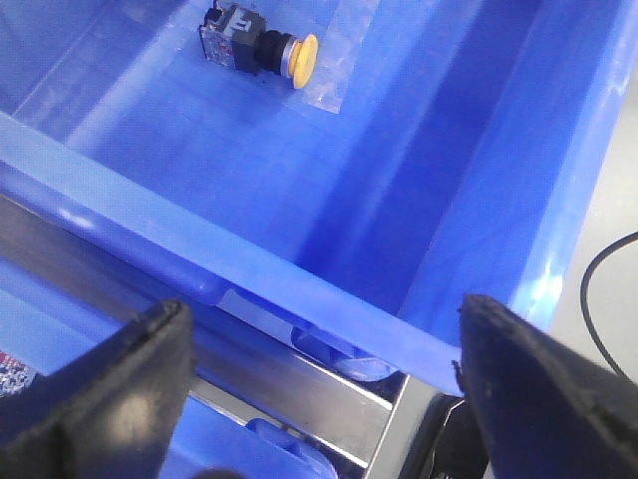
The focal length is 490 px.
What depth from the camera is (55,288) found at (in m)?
0.168

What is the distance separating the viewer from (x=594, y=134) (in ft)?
0.632

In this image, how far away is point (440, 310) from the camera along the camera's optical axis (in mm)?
242

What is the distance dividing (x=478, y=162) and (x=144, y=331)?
0.958 ft

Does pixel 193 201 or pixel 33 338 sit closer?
pixel 33 338

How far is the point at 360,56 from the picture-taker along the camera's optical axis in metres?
0.384

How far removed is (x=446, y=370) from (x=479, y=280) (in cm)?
6.0

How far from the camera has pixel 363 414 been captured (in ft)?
0.872

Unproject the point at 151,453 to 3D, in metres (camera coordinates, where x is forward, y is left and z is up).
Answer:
(0.095, 0.032, -0.045)

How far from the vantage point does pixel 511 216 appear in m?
0.214

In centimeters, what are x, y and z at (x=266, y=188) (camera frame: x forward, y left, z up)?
(33.9, 3.7, 2.2)

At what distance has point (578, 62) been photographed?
23.6cm

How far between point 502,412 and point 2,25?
13.24 inches

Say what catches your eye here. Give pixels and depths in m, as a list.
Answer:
- box (299, 289): 0.166 m

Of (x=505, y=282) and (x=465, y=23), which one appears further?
(x=465, y=23)

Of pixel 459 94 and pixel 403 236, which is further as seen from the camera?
pixel 459 94

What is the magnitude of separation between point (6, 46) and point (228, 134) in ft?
0.468

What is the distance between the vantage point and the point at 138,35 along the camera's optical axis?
36.5 cm
